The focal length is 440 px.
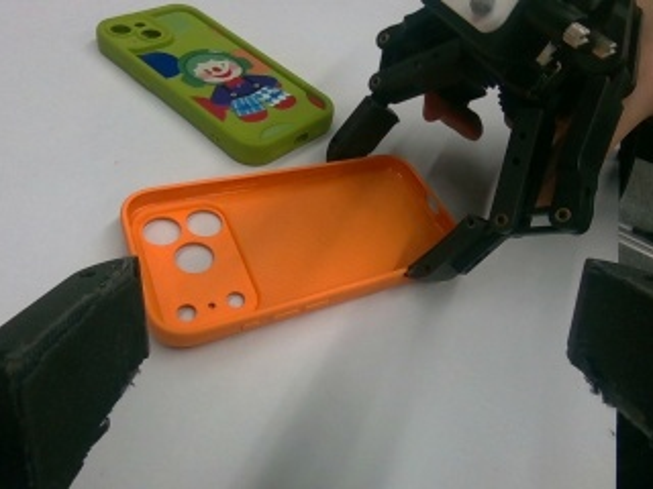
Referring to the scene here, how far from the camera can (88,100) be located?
23.7cm

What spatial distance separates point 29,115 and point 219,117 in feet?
0.32

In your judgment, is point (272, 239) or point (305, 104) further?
point (305, 104)

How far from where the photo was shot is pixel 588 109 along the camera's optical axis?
16.0 cm

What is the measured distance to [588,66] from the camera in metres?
0.16

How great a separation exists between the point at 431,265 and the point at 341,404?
0.07 metres

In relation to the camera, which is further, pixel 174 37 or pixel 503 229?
pixel 174 37

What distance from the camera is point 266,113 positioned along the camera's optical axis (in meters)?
0.24

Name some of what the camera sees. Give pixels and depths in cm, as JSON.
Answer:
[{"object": "orange phone case", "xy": [294, 239], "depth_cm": 20.1}, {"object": "green phone case", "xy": [213, 82], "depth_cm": 25.2}]

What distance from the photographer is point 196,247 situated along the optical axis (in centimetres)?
18.8

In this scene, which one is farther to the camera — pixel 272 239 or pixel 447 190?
pixel 447 190

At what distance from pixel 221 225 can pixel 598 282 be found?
0.498ft

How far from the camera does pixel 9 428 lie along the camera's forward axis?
55mm

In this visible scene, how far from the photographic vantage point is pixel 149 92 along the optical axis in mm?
252

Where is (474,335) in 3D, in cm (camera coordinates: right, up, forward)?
(6.4, -4.0, 19.4)

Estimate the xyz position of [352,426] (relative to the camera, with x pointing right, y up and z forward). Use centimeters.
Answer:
(0.9, -6.5, 15.7)

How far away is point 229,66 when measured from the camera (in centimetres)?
26.7

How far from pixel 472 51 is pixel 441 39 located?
0.086 ft
